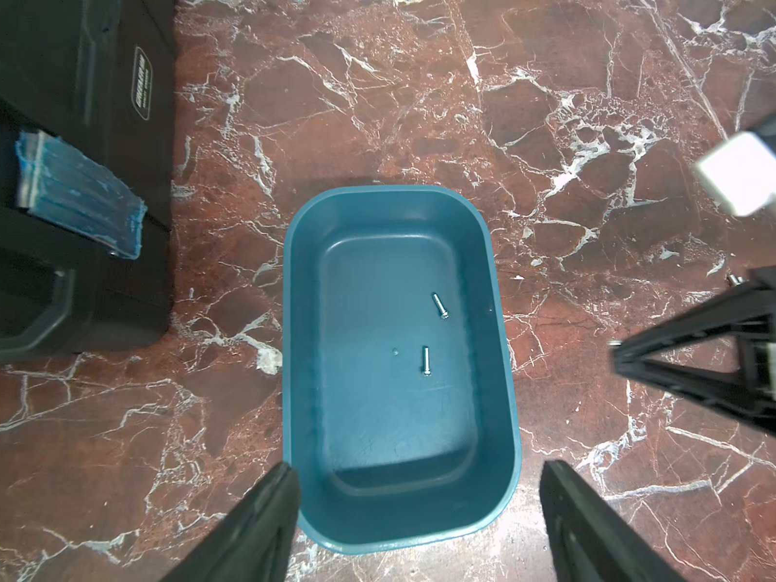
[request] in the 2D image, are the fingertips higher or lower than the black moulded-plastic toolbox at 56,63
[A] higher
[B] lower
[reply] [B] lower
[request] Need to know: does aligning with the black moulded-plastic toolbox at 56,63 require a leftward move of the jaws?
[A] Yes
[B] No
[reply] [A] Yes
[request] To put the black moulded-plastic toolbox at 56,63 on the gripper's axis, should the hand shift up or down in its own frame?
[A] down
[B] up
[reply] [B] up
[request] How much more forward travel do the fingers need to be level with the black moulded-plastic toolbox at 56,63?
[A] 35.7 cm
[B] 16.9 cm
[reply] [B] 16.9 cm
